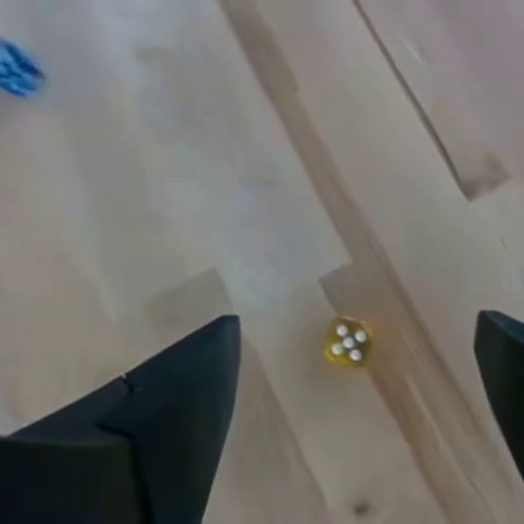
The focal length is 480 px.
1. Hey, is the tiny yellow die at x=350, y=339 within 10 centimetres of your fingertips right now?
Yes
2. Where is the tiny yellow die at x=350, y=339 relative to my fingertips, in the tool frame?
Left by 0.2 centimetres / down by 2.2 centimetres / forward by 3.9 centimetres
